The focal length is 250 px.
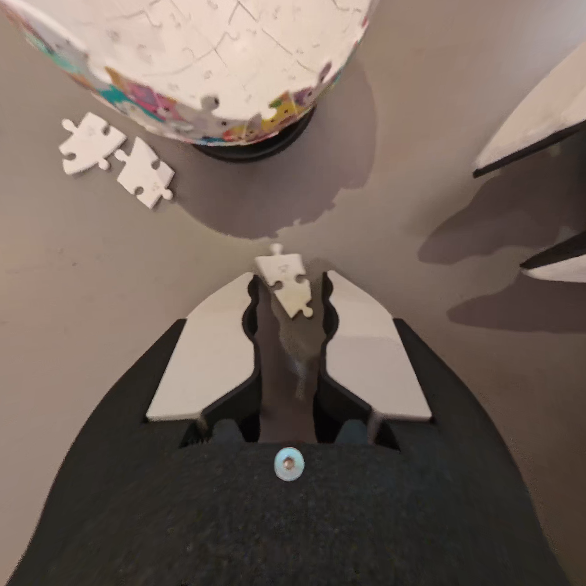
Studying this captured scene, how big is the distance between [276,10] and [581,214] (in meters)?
0.19

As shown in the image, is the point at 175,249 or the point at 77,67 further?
the point at 175,249

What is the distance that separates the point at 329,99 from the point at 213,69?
0.323 feet

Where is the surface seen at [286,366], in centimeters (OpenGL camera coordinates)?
(-0.4, -4.4, -14.7)

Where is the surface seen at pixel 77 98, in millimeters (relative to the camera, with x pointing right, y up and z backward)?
(-126, 114, -144)

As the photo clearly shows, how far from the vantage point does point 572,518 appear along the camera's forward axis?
0.15 meters

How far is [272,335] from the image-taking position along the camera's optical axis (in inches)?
5.78

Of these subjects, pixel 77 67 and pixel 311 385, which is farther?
pixel 311 385

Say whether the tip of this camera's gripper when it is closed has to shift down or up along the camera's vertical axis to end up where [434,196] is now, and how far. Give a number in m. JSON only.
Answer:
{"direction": "up", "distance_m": 0.047}

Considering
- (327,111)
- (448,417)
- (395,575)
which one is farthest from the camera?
(327,111)

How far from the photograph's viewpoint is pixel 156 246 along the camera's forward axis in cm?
14.6

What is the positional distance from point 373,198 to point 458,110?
0.07m

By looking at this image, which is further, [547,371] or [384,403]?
[547,371]

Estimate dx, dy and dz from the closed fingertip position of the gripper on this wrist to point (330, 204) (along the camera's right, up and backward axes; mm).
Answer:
(24, 43, -2)

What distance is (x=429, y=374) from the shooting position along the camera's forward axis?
0.07m

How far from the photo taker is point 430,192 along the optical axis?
144mm

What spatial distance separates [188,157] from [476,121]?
16.9cm

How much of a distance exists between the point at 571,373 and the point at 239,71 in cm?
22.3

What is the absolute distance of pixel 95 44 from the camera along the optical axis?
0.203 feet

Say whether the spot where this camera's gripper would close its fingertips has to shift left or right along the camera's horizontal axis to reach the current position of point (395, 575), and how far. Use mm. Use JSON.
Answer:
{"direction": "right", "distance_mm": 17}

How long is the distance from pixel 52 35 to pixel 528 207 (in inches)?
8.39

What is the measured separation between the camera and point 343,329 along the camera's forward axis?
88mm

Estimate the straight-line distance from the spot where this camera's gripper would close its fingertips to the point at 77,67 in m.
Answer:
0.11

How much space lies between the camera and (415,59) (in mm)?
142

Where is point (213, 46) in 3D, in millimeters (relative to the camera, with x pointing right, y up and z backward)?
(-22, 67, -67)

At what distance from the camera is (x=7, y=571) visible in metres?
0.15

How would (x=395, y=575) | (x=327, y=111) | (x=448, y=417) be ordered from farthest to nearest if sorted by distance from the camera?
(x=327, y=111) > (x=448, y=417) > (x=395, y=575)
